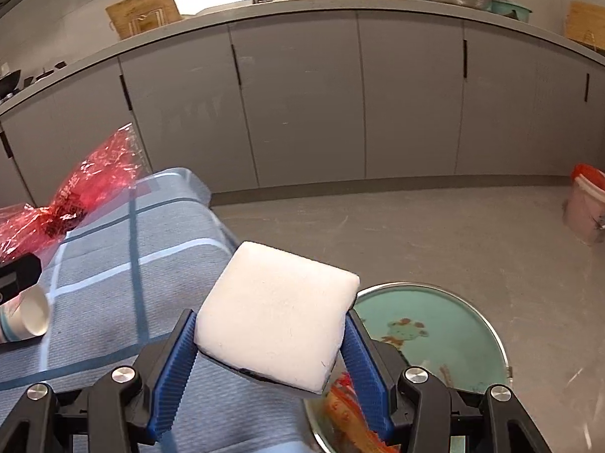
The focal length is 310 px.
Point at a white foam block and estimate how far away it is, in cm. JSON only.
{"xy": [270, 318], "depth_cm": 11.3}
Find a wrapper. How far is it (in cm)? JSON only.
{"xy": [10, 235], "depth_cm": 13.0}
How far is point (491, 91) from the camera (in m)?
0.845
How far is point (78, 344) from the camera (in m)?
0.213
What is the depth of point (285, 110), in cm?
101.0
